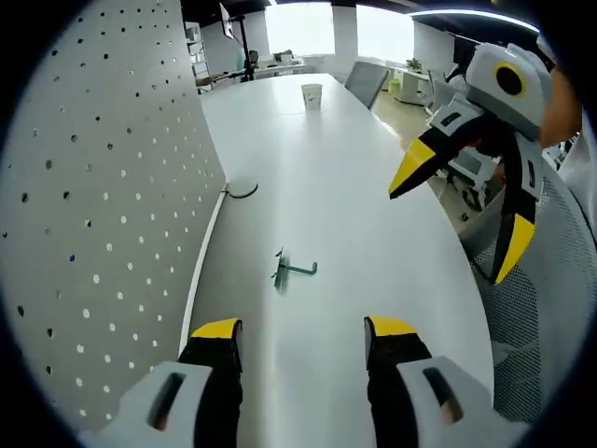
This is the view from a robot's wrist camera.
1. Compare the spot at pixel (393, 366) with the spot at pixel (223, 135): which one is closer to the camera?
the spot at pixel (393, 366)
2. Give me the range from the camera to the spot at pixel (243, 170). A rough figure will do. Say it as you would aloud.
thirty-five centimetres
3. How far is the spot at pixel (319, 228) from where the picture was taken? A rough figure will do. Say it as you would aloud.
twenty-five centimetres
